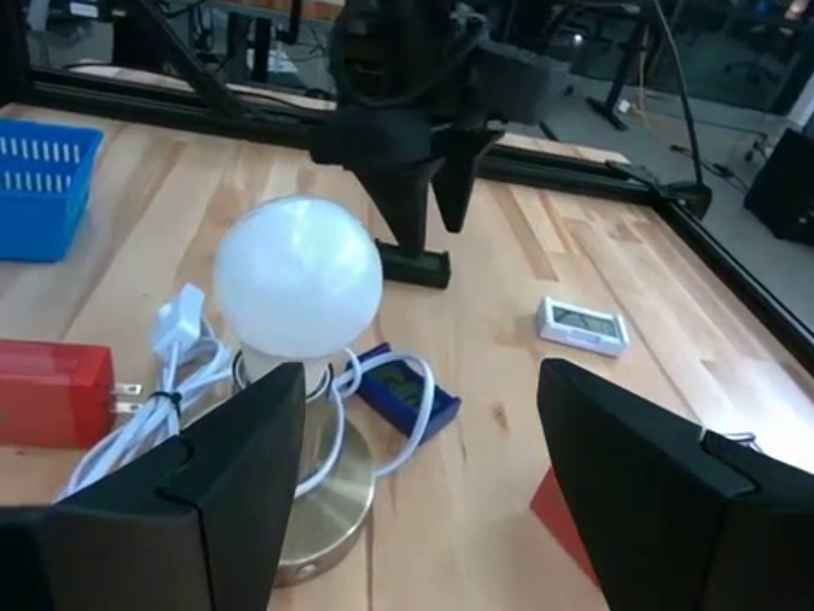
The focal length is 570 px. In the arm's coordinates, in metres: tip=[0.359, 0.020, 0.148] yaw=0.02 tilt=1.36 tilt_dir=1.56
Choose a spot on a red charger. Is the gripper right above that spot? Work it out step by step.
Red charger: pixel (37, 392)
Going straight down, the gripper lands: below the image
Error right in the image ≈ -0.147 m
Error up in the image ≈ 0.101 m
Image right, in the arm's axes = (cos(yaw), sin(yaw)) = (cos(0.02), sin(0.02)) = (1.000, 0.020)
Image up, in the arm's axes = (-sin(yaw), cos(yaw)) = (-0.020, 1.000)
Move = error right × image right + error up × image up = -0.147 × (1.000, 0.020) + 0.101 × (-0.020, 1.000) = (-0.149, 0.098) m
Goal = tip + move = (0.359, 0.020) + (-0.149, 0.098) = (0.210, 0.118) m
Distance to move = √((-0.149)² + 0.098²) = 0.178 m
Lined up (within 0.02 m)? 0.178 ≥ 0.02, so no
